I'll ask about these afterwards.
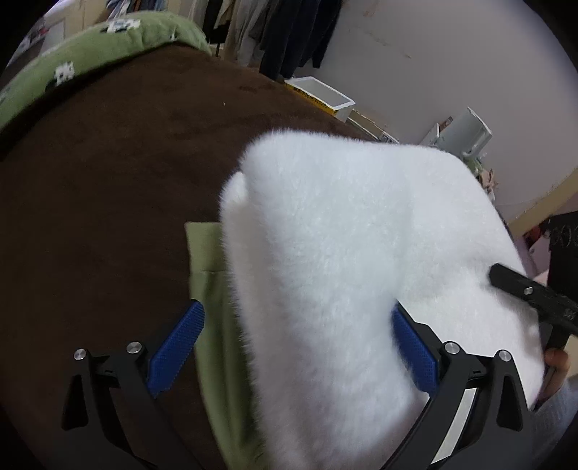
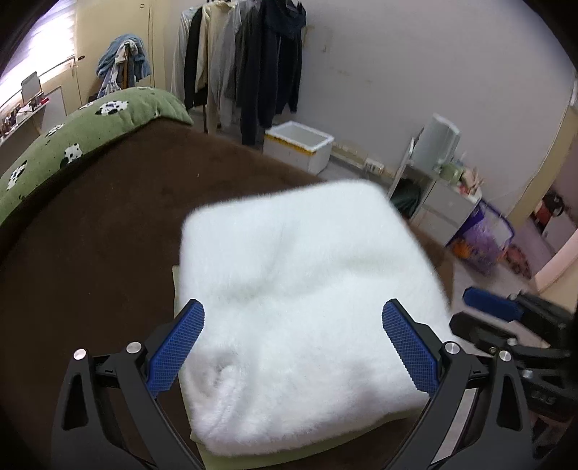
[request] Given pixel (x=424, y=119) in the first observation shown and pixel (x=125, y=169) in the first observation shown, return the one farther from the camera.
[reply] Pixel (x=424, y=119) in the first observation shown.
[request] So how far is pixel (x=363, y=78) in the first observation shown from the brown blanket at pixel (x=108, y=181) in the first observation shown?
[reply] Roughly 127.9cm.
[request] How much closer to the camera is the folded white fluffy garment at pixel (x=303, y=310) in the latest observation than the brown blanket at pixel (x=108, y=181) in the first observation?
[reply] 3.1cm.
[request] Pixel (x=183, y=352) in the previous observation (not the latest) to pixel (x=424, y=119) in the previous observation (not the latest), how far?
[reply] Roughly 134.1cm.
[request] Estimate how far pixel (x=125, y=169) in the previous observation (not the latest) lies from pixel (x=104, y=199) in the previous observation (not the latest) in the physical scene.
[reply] Roughly 5.1cm.
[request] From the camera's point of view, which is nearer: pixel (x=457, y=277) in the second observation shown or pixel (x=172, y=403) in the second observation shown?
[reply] Pixel (x=172, y=403) in the second observation shown.
